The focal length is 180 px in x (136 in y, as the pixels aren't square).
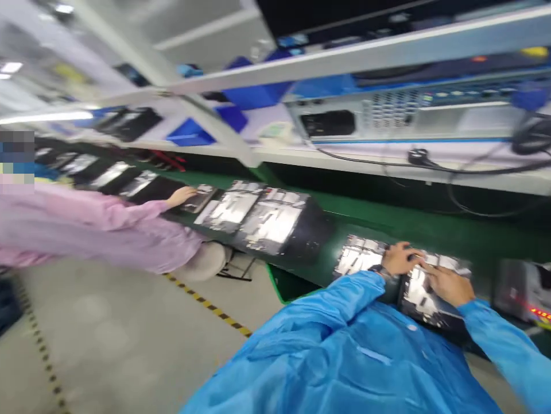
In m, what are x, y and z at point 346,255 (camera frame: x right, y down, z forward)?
(0.280, 0.251, 0.655)

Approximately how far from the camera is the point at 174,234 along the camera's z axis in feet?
3.843

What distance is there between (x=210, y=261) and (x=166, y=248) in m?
0.304

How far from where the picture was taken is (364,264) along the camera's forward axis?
1.987ft

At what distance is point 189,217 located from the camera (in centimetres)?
125.1

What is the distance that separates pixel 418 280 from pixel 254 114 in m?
0.919

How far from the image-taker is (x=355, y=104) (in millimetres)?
332

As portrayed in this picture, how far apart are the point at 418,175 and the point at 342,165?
165mm

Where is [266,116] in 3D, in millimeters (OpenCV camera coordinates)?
(-24, -433, 677)

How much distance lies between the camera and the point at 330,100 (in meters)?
0.347

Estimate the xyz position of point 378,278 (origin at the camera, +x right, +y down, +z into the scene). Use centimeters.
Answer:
(26.6, 24.5, 41.8)

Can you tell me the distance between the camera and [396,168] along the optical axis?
33.2 cm

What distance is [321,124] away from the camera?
0.429 meters

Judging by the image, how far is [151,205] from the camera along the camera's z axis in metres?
0.962

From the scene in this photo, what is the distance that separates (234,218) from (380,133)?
0.488m

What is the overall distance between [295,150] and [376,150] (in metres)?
0.201

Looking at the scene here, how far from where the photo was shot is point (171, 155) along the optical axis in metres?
1.100
